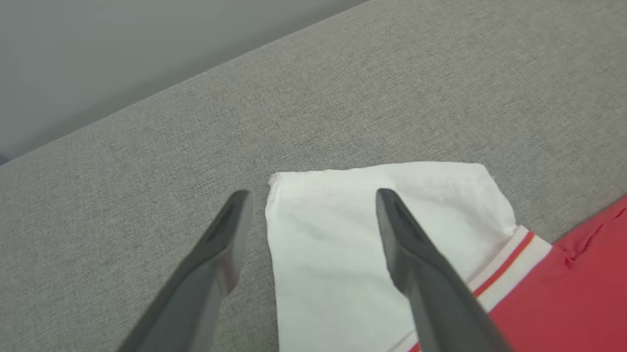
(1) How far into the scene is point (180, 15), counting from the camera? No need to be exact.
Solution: 386 mm
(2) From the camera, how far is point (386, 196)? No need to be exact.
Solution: 101 mm
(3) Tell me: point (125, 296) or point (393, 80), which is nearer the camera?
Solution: point (125, 296)
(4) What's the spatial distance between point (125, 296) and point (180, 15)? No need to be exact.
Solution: 352 mm
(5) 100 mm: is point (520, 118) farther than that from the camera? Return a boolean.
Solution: true
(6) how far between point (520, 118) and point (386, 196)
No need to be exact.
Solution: 163 mm
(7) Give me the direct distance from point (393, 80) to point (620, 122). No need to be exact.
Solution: 151 mm
